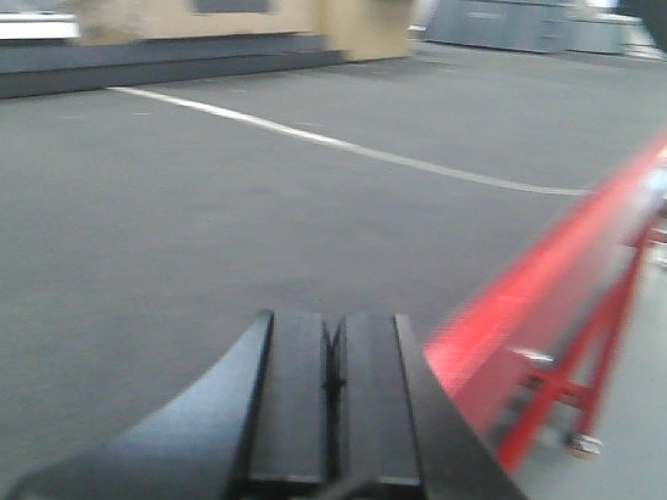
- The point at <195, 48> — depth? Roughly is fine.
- roughly 127 cm
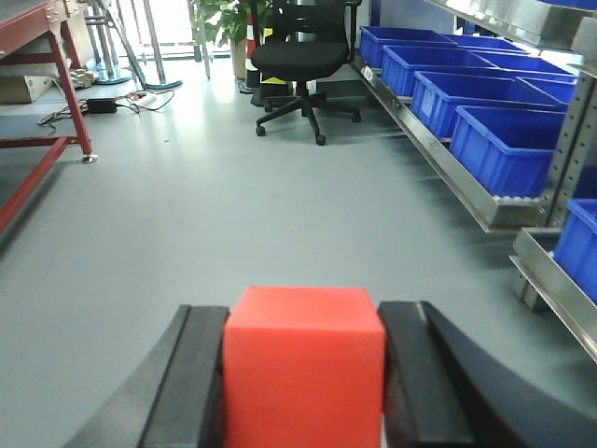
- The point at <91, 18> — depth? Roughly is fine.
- roughly 290 cm
